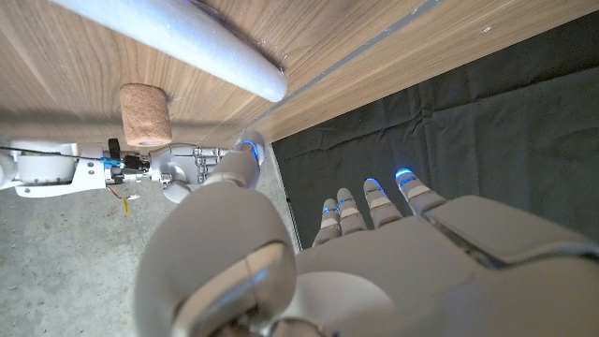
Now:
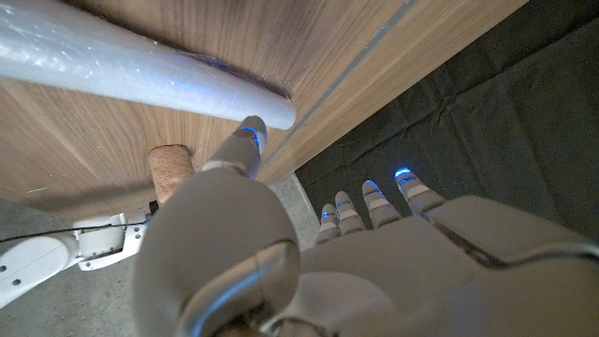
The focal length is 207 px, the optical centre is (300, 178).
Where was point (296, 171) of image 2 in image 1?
[273, 143]
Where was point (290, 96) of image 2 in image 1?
[284, 70]
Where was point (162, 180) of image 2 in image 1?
[133, 120]
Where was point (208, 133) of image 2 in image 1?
[191, 83]
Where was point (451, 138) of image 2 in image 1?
[420, 148]
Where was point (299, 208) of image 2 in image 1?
[270, 180]
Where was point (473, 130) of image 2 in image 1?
[438, 146]
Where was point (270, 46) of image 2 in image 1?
[276, 14]
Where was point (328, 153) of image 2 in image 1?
[309, 134]
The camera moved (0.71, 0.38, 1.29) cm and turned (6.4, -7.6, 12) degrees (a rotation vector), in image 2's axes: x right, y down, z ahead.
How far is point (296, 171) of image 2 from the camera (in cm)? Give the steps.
Same point in image 1: (273, 143)
Lens distortion: small
Without the rotation = (273, 143) rotated by (-6.4, 7.6, -12) degrees = (296, 170)
Disparity in y = 170 − 171 = -1 px, too small to triangulate
Estimated depth ≈ 118.5 cm
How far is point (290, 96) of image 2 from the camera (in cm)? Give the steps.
Same point in image 1: (284, 70)
Lens distortion: small, but non-square pixels can throw off triangulation
Estimated depth ≈ 33.2 cm
